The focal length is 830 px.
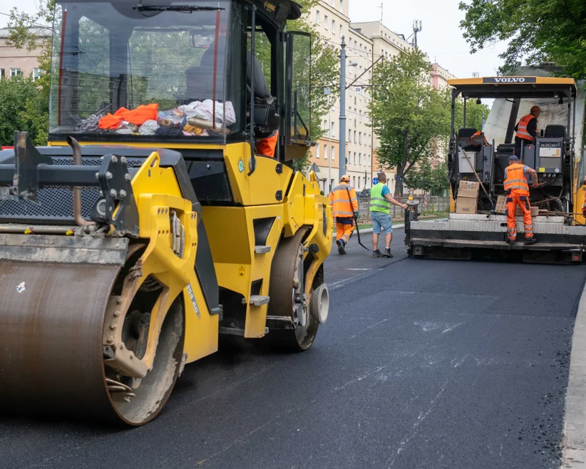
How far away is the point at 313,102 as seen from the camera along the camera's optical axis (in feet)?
127

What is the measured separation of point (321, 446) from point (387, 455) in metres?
0.34

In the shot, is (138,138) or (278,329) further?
(278,329)

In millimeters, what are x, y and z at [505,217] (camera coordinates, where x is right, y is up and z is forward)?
(3651, 287, 14190)

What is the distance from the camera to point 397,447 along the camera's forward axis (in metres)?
4.22

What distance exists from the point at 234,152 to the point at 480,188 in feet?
36.7

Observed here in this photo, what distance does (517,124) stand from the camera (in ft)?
52.7

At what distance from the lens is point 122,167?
3847 millimetres

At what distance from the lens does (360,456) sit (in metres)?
4.07

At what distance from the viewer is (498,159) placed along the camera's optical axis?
1569 cm

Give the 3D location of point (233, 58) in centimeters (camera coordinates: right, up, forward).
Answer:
(-37, 109, 517)

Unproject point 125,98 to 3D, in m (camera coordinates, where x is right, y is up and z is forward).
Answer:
(-1.07, 0.87, 5.27)

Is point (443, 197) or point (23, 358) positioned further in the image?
point (443, 197)

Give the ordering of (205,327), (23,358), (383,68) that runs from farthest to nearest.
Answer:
(383,68) → (205,327) → (23,358)

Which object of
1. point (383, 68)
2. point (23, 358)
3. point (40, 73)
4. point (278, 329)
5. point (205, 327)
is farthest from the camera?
point (383, 68)

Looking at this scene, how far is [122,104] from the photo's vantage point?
5261mm

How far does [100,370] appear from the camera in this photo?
375 cm

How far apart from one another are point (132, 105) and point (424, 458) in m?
2.80

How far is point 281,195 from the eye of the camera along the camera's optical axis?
599 centimetres

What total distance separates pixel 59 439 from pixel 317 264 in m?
3.07

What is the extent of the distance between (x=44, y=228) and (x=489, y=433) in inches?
101

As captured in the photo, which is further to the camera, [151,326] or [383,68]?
[383,68]

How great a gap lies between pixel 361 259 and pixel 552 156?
152 inches
